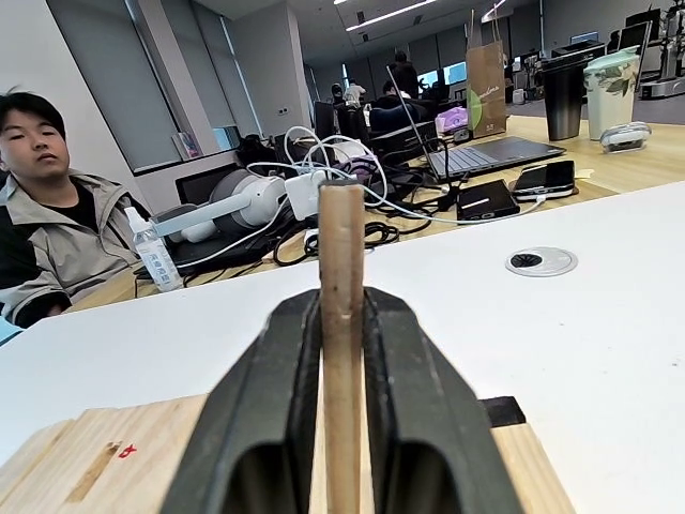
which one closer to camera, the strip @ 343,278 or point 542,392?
the strip @ 343,278
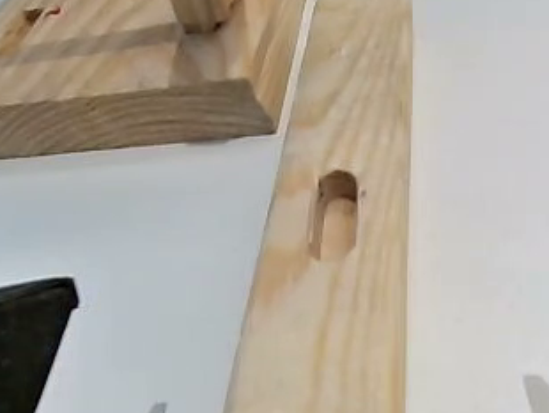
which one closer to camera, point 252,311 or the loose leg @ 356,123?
point 252,311
